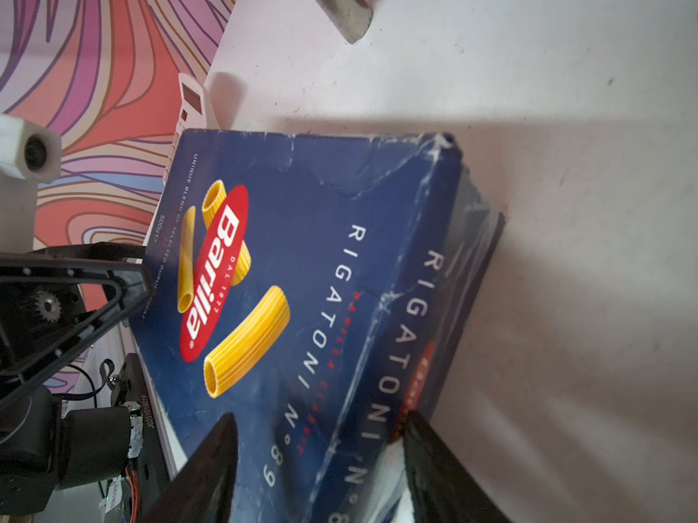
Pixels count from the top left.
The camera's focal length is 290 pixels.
Let me know the depth of the rigatoni box at (306, 271). [inches] Just the number. -> 3.9
Give me the direct distance from the surface at (79, 210) to the rigatoni box at (306, 271). [inches] Just the number. -> 21.0
Let me know whether the surface at (228, 447) is farther from the camera than 5 in. -> no
How much farther into the scene does the surface at (21, 111) lie than the surface at (29, 180) in inches? Just the number. -> 7.5
Can you tell how far the surface at (330, 453) is from the camera in inches? Just the number. -> 3.2
the depth at the surface at (611, 348) in inches? Just the number. -> 4.2
